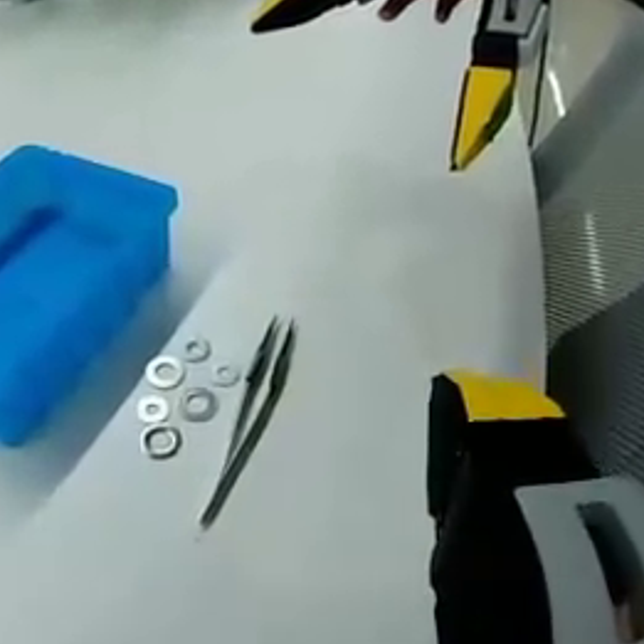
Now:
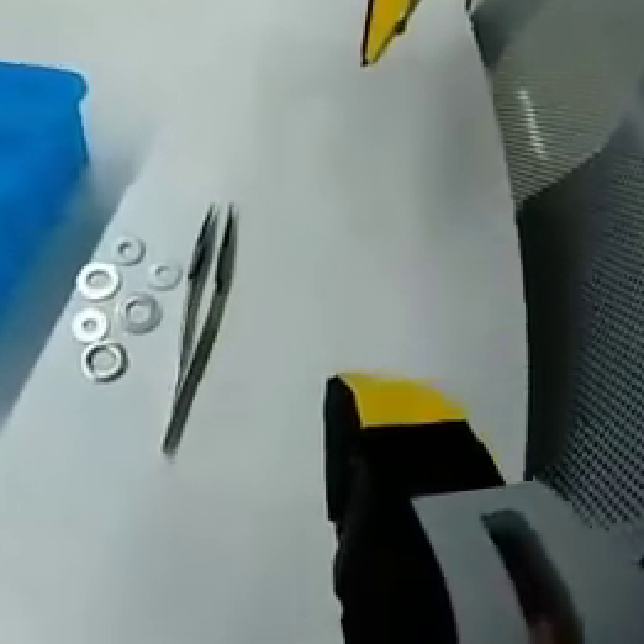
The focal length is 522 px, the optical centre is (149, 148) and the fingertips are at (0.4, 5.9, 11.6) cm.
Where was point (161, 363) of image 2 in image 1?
[212, 449]
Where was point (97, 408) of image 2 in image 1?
[149, 481]
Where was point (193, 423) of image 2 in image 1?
[232, 502]
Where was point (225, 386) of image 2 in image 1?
[268, 473]
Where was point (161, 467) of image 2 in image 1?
[199, 539]
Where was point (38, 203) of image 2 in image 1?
[120, 297]
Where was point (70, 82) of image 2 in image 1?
[164, 195]
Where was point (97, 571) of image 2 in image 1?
[125, 621]
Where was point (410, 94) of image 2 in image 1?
[468, 231]
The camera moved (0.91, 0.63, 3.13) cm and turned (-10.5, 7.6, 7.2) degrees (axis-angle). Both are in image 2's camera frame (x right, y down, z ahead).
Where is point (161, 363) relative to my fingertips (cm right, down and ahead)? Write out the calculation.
Same point in image 1: (212, 449)
Lens distortion: too large to triangulate
Estimated depth: about 20.2 cm
Right of the camera: about 0.5 cm
Down from the camera: about 8.9 cm
From the fingertips = (right, down, depth) - fingertips = (0.5, 8.9, 20.2) - (0.4, 5.9, 11.6) = (0.1, 3.0, 8.6) cm
Between the fingers? no
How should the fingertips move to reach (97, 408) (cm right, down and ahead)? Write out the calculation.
Same point in image 1: (149, 481)
Lens distortion: too large to triangulate
Estimated depth: about 18.9 cm
Right of the camera: about -2.1 cm
Down from the camera: about 10.4 cm
From the fingertips = (right, down, depth) - fingertips = (-2.1, 10.4, 18.9) - (0.4, 5.9, 11.6) = (-2.5, 4.5, 7.3) cm
Between the fingers? no
